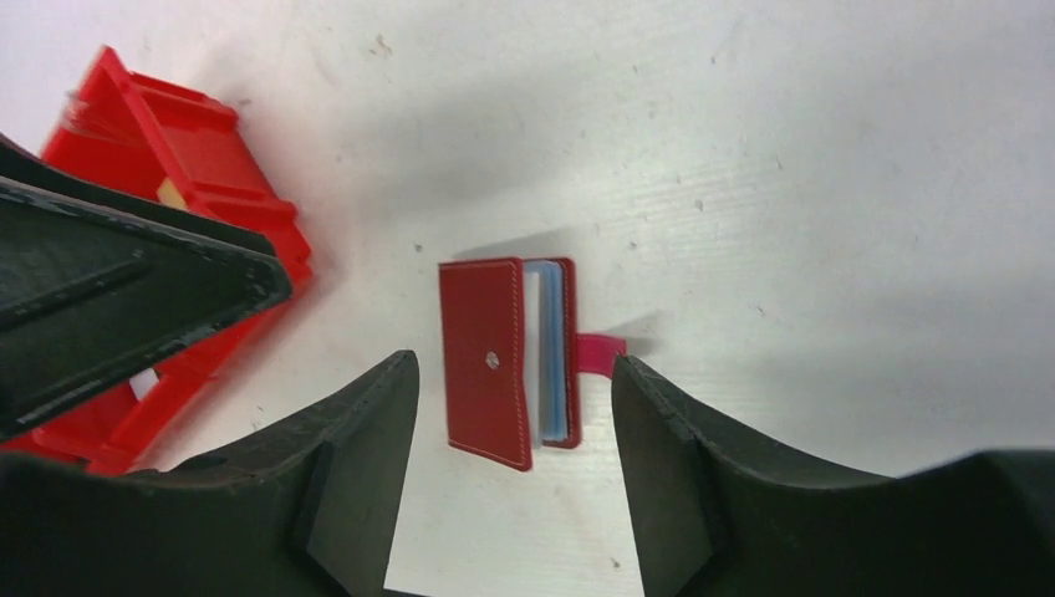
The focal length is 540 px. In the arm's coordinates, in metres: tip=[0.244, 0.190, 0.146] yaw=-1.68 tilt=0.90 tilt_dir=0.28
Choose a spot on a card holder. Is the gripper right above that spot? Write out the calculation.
Card holder: pixel (514, 342)
Where the gripper would land: (635, 317)
Error right in the picture ~ -0.049 m
Error up in the picture ~ -0.010 m
Picture right, in the arm's axes = (cos(yaw), sin(yaw)) = (cos(-1.68), sin(-1.68)) = (-0.109, -0.994)
Picture up, in the arm's axes = (-sin(yaw), cos(yaw)) = (0.994, -0.109)
Move = error right * picture right + error up * picture up = -0.049 * (-0.109, -0.994) + (-0.010) * (0.994, -0.109) = (-0.005, 0.050) m
Goal = tip + move = (0.244, 0.190) + (-0.005, 0.050) = (0.239, 0.240) m
Length of the move = sqrt((-0.005)**2 + 0.050**2) = 0.050 m
Lined up (within 0.02 m)? 0.050 >= 0.02, so no
